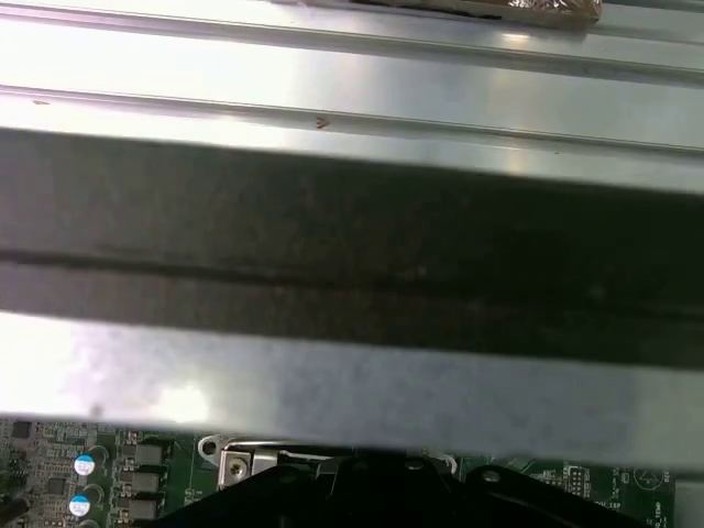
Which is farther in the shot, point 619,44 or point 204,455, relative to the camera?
point 619,44

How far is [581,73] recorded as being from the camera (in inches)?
8.41

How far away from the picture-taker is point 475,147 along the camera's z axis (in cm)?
21.3

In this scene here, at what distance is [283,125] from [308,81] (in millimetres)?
24

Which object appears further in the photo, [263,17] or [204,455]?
[263,17]

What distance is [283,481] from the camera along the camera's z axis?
13.5 cm

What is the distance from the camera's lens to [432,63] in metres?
0.212

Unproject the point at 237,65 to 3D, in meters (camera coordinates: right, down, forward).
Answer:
(-0.054, -0.098, 0.209)

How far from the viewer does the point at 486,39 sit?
8.35 inches

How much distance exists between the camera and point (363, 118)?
0.212 meters

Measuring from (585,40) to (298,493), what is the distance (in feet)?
0.784

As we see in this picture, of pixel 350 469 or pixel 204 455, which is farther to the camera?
pixel 204 455

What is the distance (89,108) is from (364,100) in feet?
0.433

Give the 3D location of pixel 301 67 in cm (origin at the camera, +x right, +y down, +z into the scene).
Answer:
(-2.3, -9.7, 21.0)

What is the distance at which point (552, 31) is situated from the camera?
0.699ft

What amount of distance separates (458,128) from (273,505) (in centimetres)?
17.9

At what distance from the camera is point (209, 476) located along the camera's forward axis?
171mm
